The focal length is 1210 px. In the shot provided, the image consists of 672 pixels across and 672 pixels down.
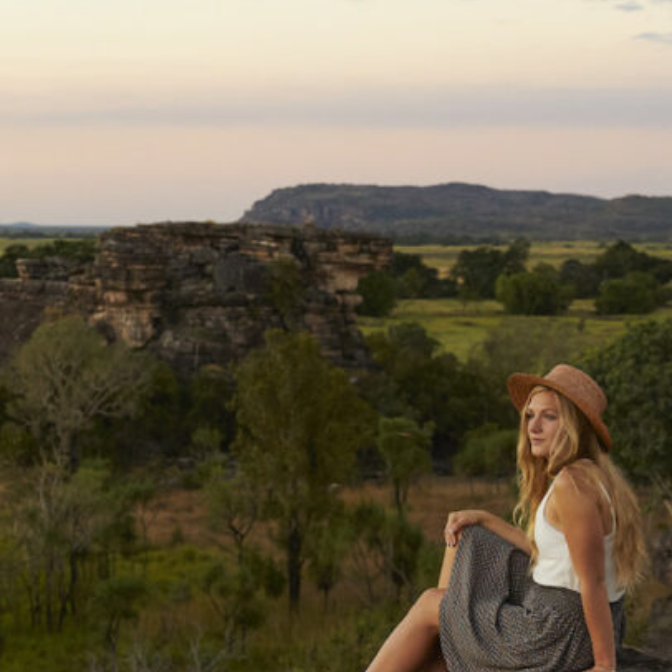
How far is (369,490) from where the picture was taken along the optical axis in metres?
58.6

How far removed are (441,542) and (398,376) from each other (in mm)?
28890

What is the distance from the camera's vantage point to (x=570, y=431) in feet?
26.0

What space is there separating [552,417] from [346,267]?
66816mm

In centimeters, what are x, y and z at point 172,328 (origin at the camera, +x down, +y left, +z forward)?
(-43, 947, 6999)

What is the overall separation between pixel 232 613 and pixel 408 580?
532 centimetres

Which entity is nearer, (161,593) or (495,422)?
(161,593)

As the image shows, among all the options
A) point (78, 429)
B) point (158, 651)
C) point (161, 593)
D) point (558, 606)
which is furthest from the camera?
point (78, 429)

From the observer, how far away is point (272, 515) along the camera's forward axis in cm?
4035

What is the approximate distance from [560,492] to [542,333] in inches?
2779

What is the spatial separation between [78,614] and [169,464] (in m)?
22.6

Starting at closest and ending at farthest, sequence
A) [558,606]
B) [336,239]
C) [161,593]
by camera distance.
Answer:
1. [558,606]
2. [161,593]
3. [336,239]

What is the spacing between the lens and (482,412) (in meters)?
69.3

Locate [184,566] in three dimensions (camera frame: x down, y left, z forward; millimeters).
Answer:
(8789, 5782, 46300)

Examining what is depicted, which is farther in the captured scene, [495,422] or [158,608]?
[495,422]

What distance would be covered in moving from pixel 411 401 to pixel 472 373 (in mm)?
5680

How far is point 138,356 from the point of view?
66.1 m

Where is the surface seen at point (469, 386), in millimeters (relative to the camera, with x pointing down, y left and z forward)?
(2903, -7663, 70185)

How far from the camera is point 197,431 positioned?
62329 millimetres

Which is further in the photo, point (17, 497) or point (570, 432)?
point (17, 497)

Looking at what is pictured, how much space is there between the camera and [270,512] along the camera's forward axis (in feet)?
132

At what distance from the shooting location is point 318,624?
38.8m

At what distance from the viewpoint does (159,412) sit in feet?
212
